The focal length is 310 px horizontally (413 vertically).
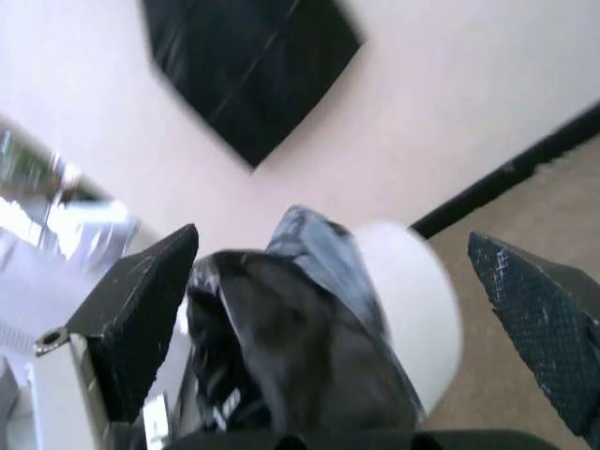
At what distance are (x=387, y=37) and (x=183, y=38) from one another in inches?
13.68

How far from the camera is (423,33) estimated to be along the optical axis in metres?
0.497

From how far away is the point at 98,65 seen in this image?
0.596m

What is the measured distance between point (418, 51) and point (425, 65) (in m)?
0.024

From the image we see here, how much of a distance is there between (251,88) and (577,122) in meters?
0.598

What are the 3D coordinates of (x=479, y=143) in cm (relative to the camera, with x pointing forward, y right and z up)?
(59.7, 36.4, 12.2)

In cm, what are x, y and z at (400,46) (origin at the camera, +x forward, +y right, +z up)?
(51.3, 17.8, 22.9)

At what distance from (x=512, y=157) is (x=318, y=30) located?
437mm

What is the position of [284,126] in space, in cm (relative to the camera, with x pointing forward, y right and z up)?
(58.9, -2.3, 14.5)

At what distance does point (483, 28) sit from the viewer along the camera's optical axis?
0.482m

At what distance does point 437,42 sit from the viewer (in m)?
0.502

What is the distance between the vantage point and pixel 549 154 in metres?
0.585

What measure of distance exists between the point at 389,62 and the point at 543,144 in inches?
13.09

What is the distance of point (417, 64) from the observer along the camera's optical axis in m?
0.525

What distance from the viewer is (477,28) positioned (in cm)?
48.3

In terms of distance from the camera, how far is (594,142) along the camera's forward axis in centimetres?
55.4

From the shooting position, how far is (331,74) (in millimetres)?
525

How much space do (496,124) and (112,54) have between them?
74.1cm
